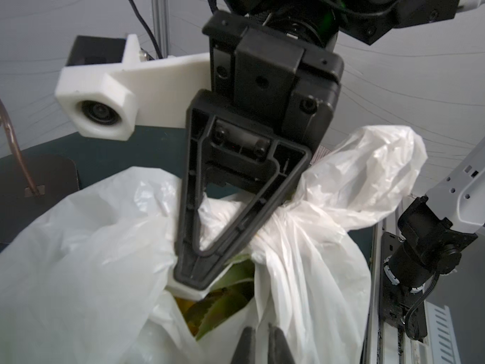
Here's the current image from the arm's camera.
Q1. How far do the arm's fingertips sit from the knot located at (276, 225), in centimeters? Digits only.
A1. 4

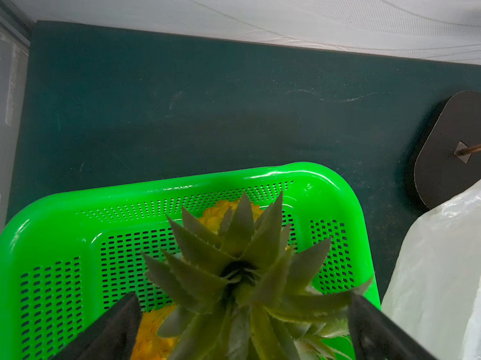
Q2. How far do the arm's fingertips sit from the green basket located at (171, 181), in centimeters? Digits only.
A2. 16

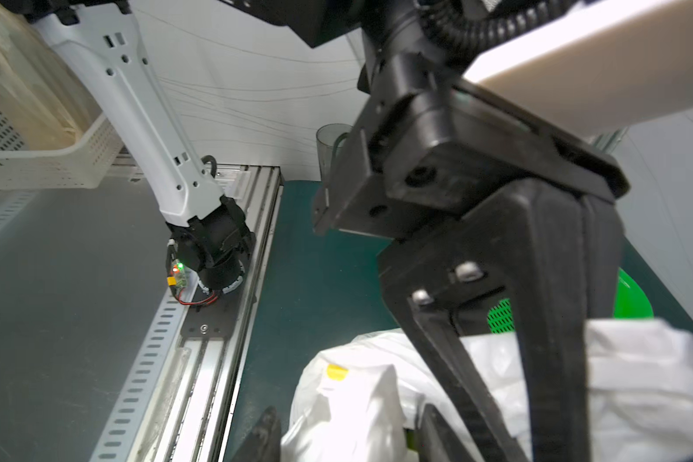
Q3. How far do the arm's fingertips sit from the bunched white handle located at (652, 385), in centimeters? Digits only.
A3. 8

